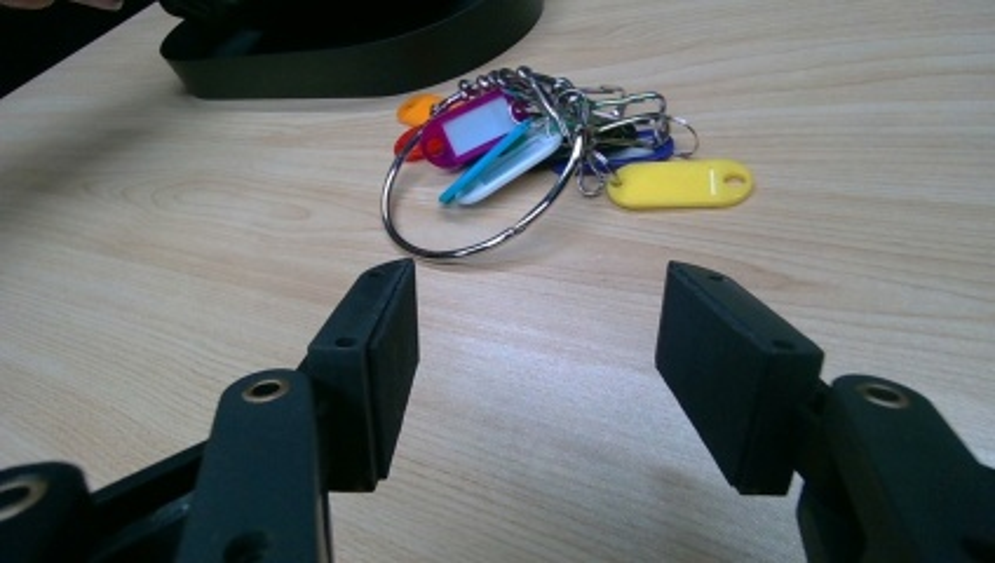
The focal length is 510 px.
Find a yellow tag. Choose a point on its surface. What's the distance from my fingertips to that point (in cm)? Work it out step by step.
Where the fingertips would meet: pixel (536, 311), depth ≈ 11.2 cm
Yellow tag: pixel (674, 181), depth ≈ 17.6 cm
Ahead = object depth - fingertip depth = 17.6 - 11.2 = 6.4 cm
Right of the fingertips ≈ 5.3 cm
Down from the fingertips ≈ -4.1 cm
Total distance = √(ahead² + right² + down²) = √(6.4² + 5.3² + (-4.1)²) = 9.3 cm
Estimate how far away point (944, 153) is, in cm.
15.9
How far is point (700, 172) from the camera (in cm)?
17.6
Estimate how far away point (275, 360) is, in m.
0.176
